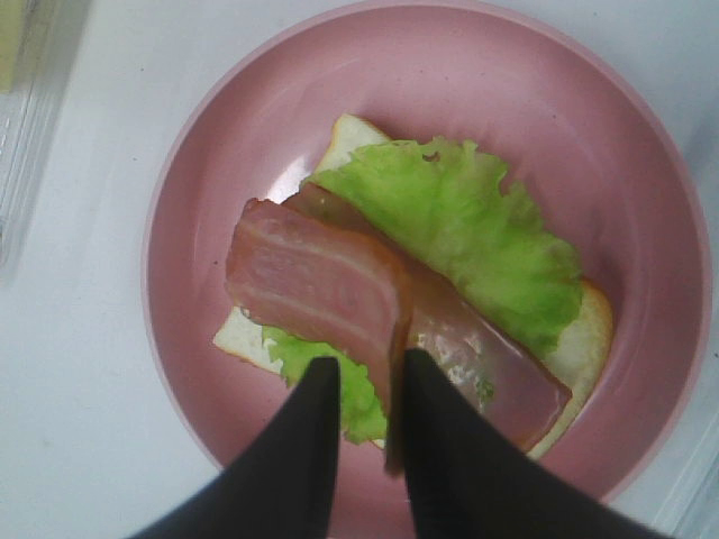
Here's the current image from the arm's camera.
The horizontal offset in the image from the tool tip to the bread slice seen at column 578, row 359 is 3in right.
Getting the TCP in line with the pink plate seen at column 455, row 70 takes 2in right and 2in up.
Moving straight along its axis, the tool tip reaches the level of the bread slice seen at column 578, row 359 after 3in.
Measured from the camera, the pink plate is 8in away.
